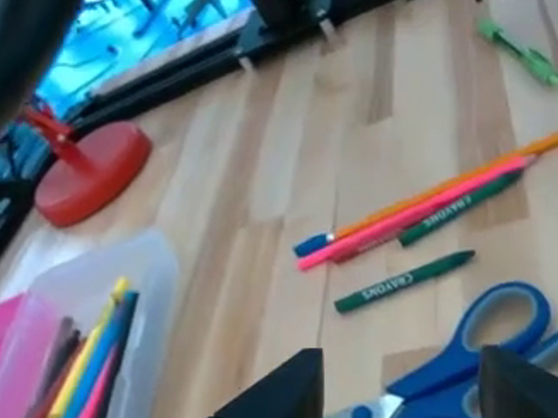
How much more forward travel do the fingers need to be level with the green crayon located at (400, 284)? Roughly is fine.
Answer:
8 inches ahead.
